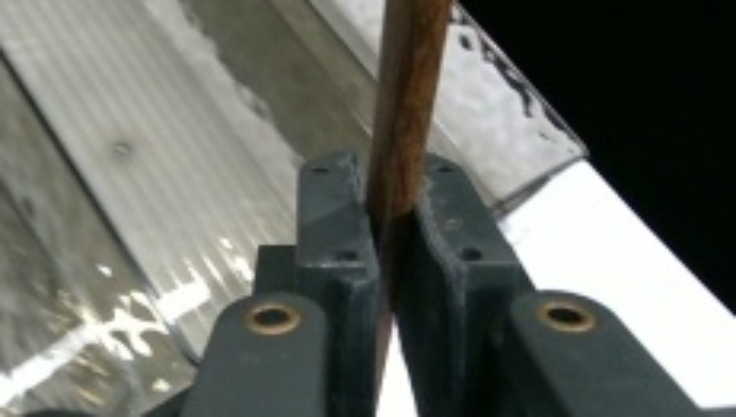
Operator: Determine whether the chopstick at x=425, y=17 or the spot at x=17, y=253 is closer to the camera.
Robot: the chopstick at x=425, y=17
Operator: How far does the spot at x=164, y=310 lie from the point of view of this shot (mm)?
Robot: 217 mm
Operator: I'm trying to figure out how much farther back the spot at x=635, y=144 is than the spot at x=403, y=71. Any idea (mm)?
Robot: 1156 mm
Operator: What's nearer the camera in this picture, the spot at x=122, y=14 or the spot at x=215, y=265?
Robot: the spot at x=215, y=265
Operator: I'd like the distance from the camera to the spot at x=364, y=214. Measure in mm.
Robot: 93 mm
